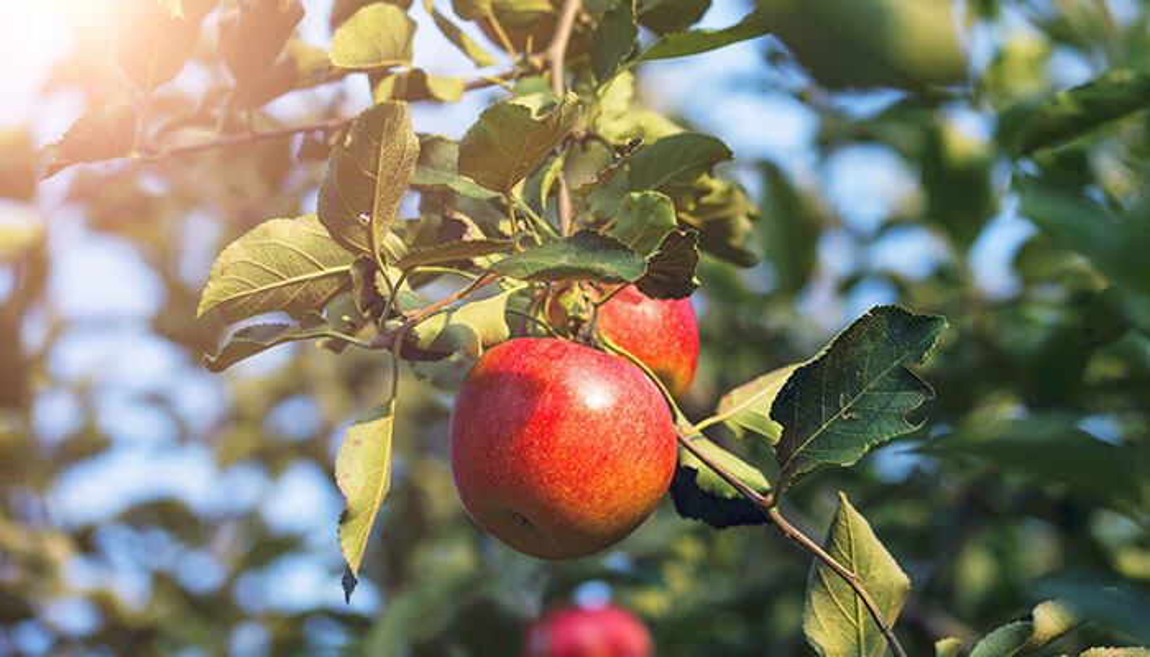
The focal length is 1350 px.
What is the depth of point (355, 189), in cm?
42.7
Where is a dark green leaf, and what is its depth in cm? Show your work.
Location: (855, 391)
Opposite edges: (777, 487), (930, 316)
Size in the image = sqrt((930 - 777)**2 + (487 - 316)**2) = 229 px
Real size ~ 7.5 cm
Distance from the camera = focal length * real size / size in the image = 1350 * 7.5 / 229 = 44.2 cm
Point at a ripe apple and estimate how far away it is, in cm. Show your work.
Location: (559, 447)
Opposite edges: (455, 398), (662, 495)
Size in the image = sqrt((662 - 455)**2 + (495 - 398)**2) = 229 px
Real size ~ 7.8 cm
Distance from the camera = focal length * real size / size in the image = 1350 * 7.8 / 229 = 46.0 cm
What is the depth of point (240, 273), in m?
0.446
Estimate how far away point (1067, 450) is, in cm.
38.4
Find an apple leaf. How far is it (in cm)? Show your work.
Location: (363, 483)
Opposite edges: (345, 595), (377, 406)
Size in the image = sqrt((377 - 345)**2 + (595 - 406)**2) = 192 px
Real size ~ 6.2 cm
Distance from the camera = focal length * real size / size in the image = 1350 * 6.2 / 192 = 43.6 cm
